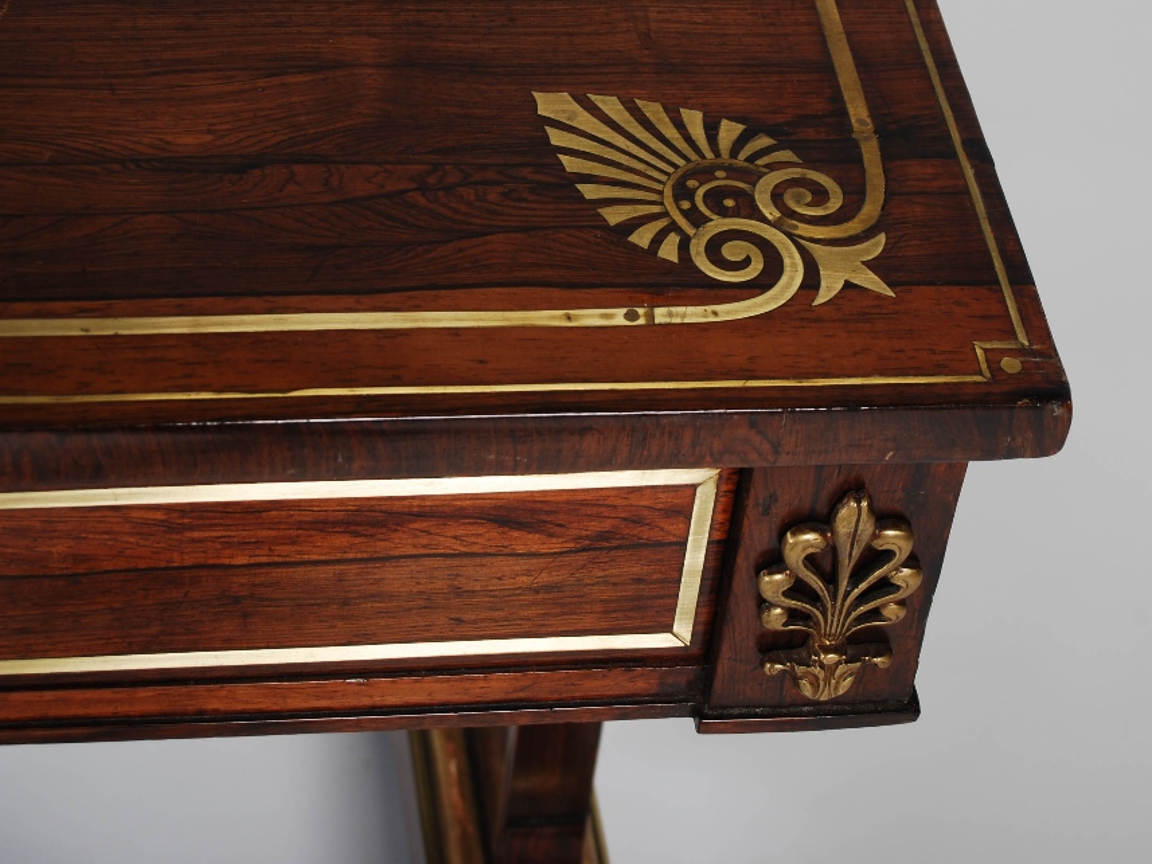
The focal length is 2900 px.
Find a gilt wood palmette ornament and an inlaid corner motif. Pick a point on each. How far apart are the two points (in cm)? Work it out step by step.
Gilt wood palmette ornament: at (838, 595), depth: about 117.3 cm
Inlaid corner motif: at (718, 196), depth: about 119.4 cm
Gap in the image plane: about 16.9 cm
Depth gap = 119.4 - 117.3 = 2.1 cm
Straight-line distance = sqrt(gap in the image plane^2 + depth gap^2) = sqrt(16.9^2 + 2.1^2) = 17.0 cm
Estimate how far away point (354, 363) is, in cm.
111.4
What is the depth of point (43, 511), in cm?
112.7
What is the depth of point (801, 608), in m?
1.177
